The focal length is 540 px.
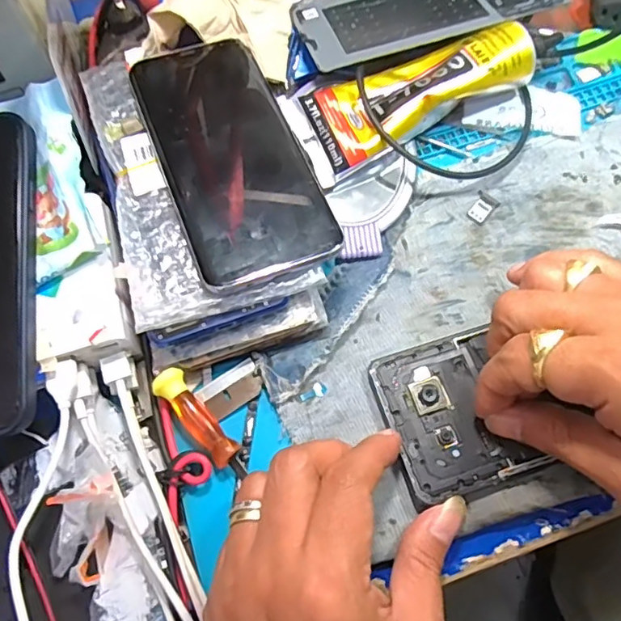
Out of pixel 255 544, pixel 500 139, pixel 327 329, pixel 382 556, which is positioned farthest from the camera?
pixel 500 139

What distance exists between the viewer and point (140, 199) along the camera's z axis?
283 mm

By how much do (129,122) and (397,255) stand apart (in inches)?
6.57

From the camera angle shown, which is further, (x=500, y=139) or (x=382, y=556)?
(x=500, y=139)

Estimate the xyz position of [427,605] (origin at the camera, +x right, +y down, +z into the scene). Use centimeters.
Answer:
(4.7, 11.9, 21.8)

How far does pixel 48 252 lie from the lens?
0.882 feet

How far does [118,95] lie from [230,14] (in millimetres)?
83

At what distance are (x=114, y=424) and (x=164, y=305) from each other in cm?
7.4

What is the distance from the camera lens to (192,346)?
275 millimetres

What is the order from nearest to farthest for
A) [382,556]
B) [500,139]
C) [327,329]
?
[382,556] → [327,329] → [500,139]

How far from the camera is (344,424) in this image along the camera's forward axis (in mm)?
272

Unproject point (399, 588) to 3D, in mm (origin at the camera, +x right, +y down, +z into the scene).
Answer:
(37, 116, 227)

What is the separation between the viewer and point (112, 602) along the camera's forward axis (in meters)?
0.25

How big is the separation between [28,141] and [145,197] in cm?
6.4

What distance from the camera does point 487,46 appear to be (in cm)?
30.6

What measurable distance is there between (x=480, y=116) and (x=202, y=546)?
0.29m

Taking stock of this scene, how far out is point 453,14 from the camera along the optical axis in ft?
1.07

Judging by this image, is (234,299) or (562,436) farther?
(234,299)

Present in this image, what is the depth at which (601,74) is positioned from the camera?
339 mm

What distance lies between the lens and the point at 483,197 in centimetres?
31.4

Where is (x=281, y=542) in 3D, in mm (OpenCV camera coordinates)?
(-11, 91, 213)

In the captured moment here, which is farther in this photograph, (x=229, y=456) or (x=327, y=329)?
(x=327, y=329)

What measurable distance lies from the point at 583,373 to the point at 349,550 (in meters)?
0.11
